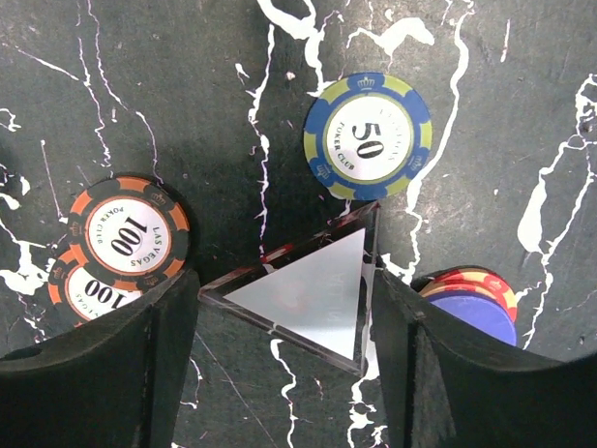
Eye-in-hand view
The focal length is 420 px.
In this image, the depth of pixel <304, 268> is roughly 0.145 meters.
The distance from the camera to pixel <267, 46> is 0.122 meters.
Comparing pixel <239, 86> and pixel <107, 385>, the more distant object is pixel <239, 86>.
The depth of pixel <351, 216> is 0.143 meters.
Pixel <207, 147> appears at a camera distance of 0.134 meters.
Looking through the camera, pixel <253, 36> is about 0.121 meters away.
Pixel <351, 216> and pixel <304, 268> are 0.024 meters apart.
